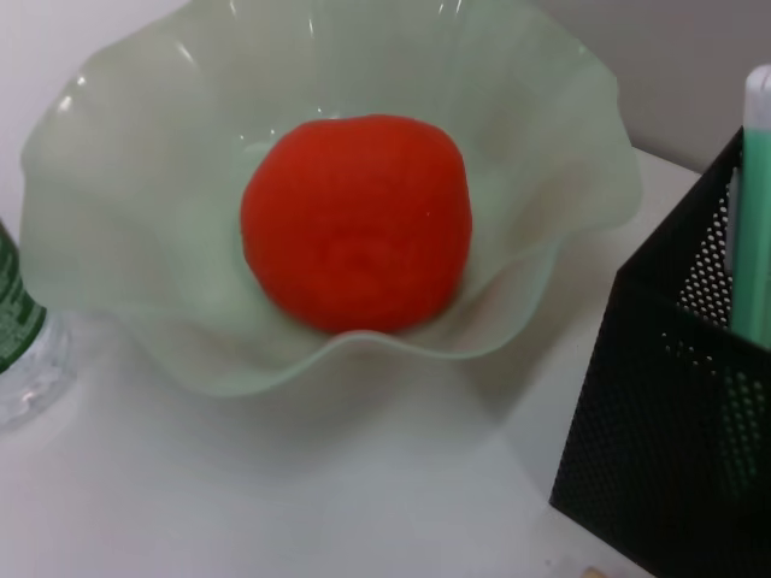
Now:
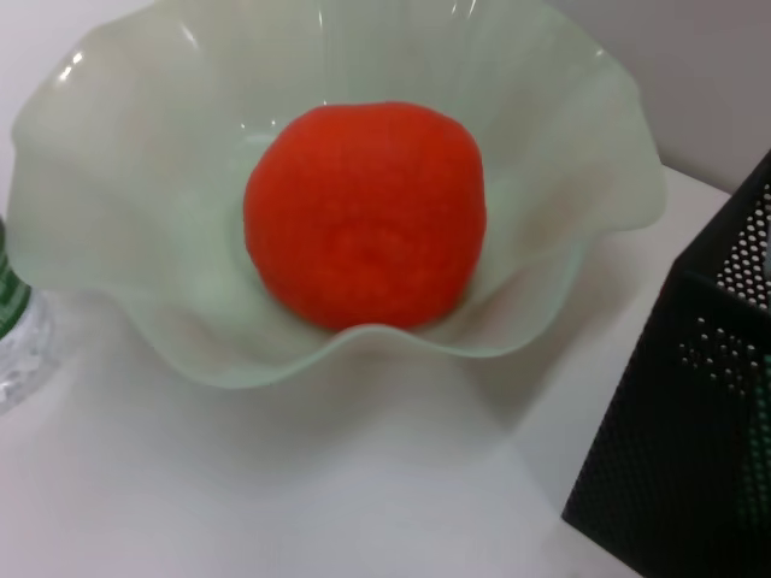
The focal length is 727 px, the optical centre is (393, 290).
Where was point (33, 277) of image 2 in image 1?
[44, 297]
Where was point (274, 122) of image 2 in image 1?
[272, 131]
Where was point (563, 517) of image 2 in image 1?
[550, 502]
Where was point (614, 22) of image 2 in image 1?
[595, 20]
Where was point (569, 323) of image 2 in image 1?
[556, 317]
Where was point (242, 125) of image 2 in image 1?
[241, 136]
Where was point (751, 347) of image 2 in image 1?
[693, 349]
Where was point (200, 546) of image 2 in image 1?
[211, 540]
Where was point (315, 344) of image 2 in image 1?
[310, 350]
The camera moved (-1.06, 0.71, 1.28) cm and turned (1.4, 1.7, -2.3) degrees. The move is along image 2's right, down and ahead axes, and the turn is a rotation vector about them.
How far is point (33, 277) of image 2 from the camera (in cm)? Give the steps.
Match in image 1: (44, 297)
Lens distortion: small
With the camera's turn undone = (44, 297) rotated by (-1.4, -1.7, 2.3) degrees = (17, 300)
Shift in y = 300 - 277 = 23 px
Pixels from centre = 300 - 290 = 10 px
Depth = (focal length · move down - pixels from centre · move ahead) / shift = (727 · 0.71 - 10 · 1.28) / 23 = (516.17 - 12.8) / 23 = 503.37 / 23 = 21.9 cm
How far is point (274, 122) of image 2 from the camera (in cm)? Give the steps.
Match in image 1: (272, 131)
Lens distortion: small
With the camera's turn undone = (272, 131) rotated by (-1.4, -1.7, 2.3) degrees = (257, 144)
Shift in y = 144 - 122 = 22 px
Pixels from centre = 144 - 290 = -146 px
Depth = (focal length · move down - pixels from centre · move ahead) / shift = (727 · 0.71 - (-146) · 1.28) / 22 = (516.17 - (-186.88)) / 22 = 703.05 / 22 = 32.0 cm
